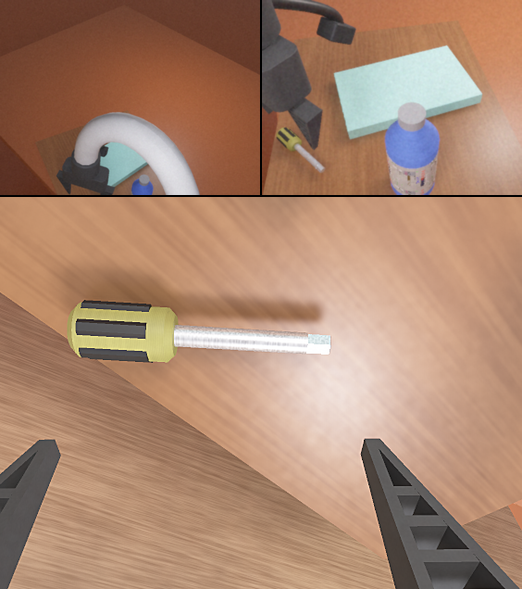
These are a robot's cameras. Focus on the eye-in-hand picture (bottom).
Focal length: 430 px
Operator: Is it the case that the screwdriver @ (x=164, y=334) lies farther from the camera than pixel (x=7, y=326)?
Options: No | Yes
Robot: No
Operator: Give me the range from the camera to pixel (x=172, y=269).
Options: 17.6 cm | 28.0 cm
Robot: 17.6 cm
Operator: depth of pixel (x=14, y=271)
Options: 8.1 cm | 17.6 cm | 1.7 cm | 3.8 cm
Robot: 17.6 cm
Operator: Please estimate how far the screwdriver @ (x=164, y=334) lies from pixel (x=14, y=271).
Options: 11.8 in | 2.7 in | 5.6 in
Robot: 2.7 in
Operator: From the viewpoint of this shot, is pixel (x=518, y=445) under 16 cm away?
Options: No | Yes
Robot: No
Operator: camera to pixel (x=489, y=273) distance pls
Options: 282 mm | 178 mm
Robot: 178 mm
